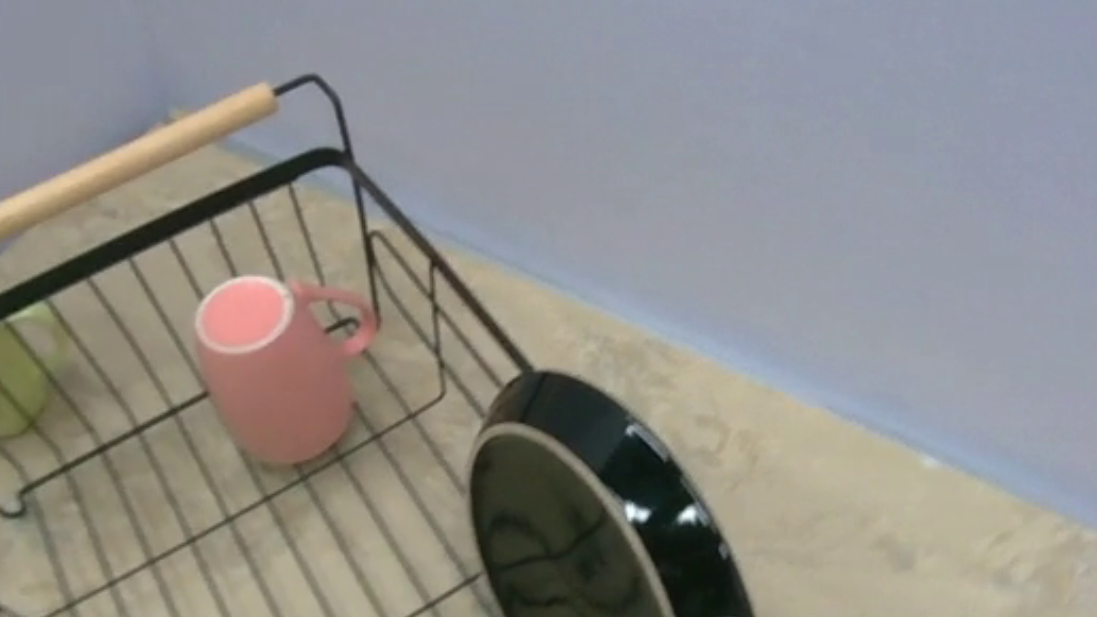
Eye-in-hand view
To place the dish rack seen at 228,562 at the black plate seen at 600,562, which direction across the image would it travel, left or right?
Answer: right
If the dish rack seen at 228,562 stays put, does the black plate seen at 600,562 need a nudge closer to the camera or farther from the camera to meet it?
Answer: farther
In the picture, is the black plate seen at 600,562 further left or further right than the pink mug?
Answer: right
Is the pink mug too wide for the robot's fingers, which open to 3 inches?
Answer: Yes
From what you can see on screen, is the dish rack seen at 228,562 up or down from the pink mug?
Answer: down
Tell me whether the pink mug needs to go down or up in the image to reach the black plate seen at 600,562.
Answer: down
